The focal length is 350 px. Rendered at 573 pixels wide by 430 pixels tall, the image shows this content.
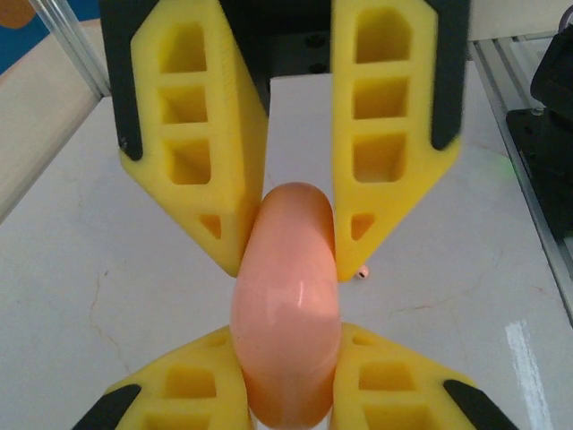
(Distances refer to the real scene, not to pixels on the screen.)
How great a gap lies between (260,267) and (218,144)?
0.092 ft

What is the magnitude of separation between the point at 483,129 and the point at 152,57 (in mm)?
487

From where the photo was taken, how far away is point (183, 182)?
83 mm

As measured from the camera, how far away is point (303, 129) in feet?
1.75

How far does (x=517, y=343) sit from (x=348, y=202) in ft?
1.00

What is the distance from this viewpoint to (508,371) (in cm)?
28.0

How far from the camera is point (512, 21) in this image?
22.51 inches

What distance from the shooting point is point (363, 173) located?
8.4 centimetres

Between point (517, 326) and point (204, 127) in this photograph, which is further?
point (517, 326)

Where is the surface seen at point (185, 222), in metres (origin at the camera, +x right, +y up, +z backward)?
(-0.023, -0.002, -0.079)

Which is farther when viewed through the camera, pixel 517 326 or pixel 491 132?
pixel 491 132

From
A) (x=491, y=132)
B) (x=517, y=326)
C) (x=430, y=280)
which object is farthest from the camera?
(x=491, y=132)

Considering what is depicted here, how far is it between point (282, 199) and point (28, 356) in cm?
42.5

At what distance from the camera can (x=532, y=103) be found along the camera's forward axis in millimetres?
475

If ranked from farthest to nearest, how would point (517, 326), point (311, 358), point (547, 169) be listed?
point (547, 169)
point (517, 326)
point (311, 358)

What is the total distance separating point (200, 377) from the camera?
68 millimetres

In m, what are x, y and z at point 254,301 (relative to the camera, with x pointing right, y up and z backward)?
(-0.006, -0.015, -0.062)

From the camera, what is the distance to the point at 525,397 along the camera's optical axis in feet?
0.88

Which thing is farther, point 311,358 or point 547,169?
point 547,169

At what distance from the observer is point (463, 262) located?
347 millimetres

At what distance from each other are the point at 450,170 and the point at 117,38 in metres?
0.42

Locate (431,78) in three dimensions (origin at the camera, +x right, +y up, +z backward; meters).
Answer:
(0.027, 0.026, -0.067)

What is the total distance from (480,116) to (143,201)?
1.573 feet
